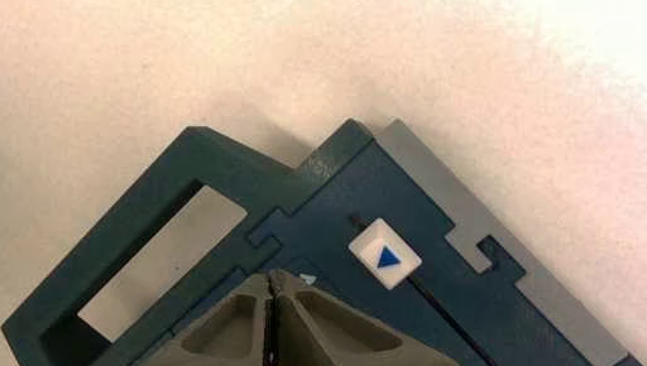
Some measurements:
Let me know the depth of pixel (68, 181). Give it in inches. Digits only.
11.1
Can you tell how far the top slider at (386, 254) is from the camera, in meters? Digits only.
0.177
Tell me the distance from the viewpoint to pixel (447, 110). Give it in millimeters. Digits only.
261
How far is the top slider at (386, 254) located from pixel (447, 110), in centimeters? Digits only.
10.8
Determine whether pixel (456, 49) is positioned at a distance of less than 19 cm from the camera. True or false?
False.
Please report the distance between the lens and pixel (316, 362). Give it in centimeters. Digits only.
9.3
